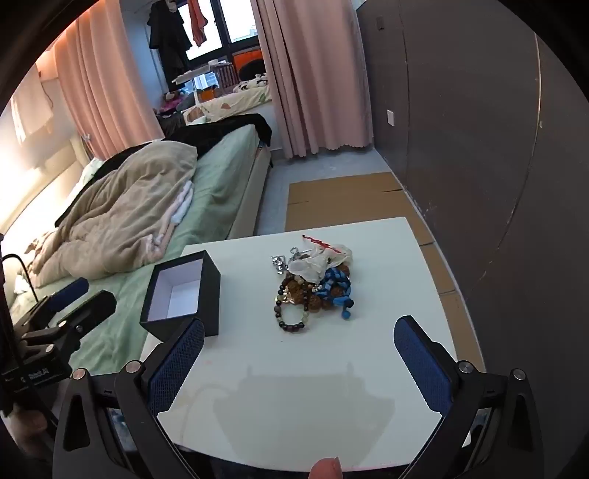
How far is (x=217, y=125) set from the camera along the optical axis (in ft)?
3.568

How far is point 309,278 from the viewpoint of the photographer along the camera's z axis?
10.82 inches

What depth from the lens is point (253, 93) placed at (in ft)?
4.461

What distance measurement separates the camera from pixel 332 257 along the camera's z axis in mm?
301

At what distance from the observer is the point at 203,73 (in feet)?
4.162

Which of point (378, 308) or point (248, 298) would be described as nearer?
point (378, 308)

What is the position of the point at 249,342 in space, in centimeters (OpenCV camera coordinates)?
(-6.2, 11.5, 27.1)

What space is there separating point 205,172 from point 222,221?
0.230 metres

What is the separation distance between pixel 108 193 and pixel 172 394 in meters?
0.902

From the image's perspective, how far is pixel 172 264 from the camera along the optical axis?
329 mm

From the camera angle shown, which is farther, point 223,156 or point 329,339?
point 223,156

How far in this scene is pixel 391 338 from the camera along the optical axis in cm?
23.6

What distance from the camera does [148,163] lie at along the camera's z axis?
23.71 inches

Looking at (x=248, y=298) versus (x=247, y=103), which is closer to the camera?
(x=248, y=298)

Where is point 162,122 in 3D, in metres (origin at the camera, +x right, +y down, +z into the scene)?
(-1.176, -1.139, 1.482)

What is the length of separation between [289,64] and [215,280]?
1.500m

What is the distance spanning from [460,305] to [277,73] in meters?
1.633

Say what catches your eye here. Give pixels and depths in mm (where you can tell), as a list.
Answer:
- white table [387, 331]: 243 mm
- beaded bracelet [290, 316]
- blue braided cord [337, 289]
- open black box [183, 290]: 351 mm
